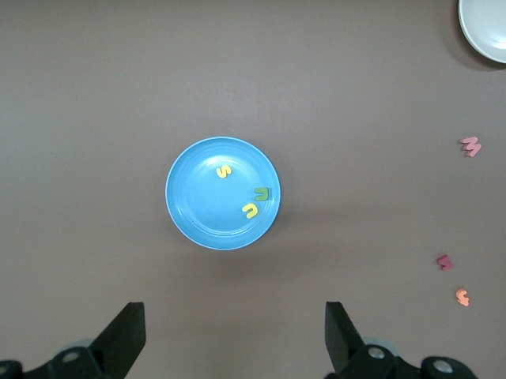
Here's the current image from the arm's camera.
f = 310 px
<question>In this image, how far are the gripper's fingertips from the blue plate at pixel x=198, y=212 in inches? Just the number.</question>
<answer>15.5</answer>
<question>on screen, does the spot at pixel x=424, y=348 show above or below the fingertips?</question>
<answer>below</answer>
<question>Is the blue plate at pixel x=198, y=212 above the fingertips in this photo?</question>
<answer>yes</answer>
